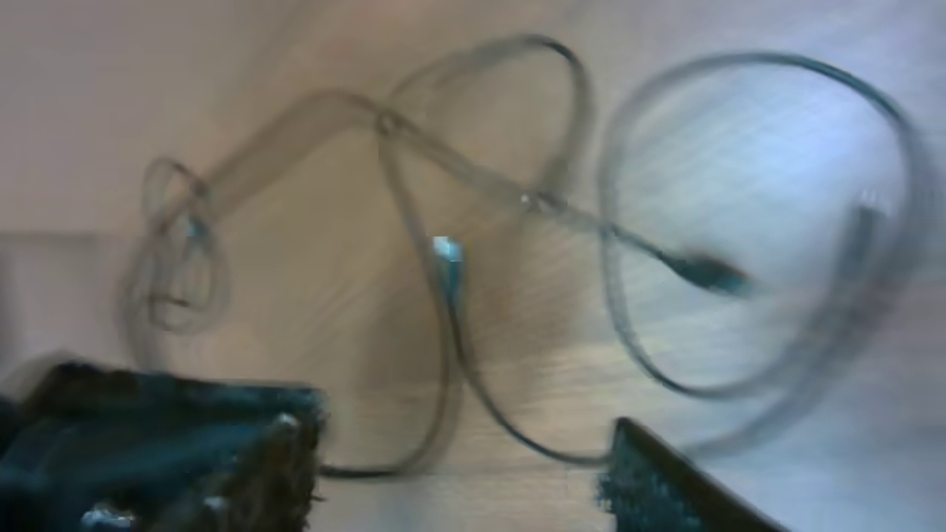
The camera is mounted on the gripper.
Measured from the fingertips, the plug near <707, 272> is 9.1 inches away.
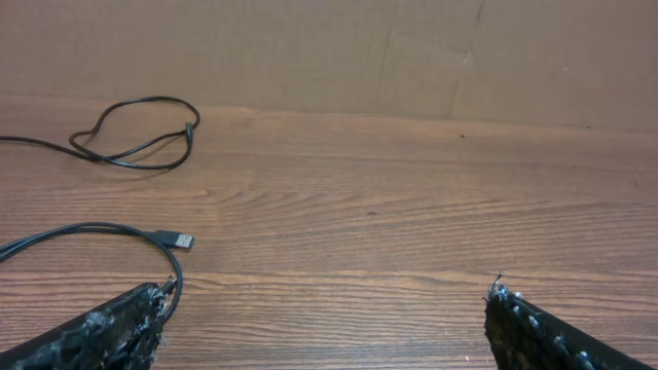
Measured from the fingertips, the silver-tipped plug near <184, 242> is 10.4 inches away.
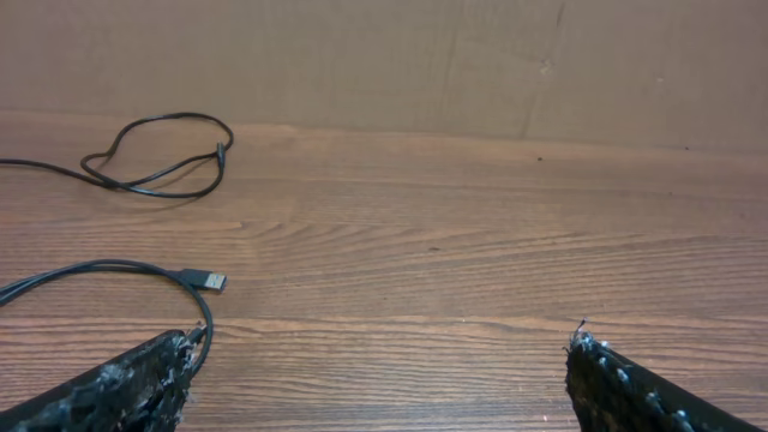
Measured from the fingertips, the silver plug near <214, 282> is 10.4 inches away.
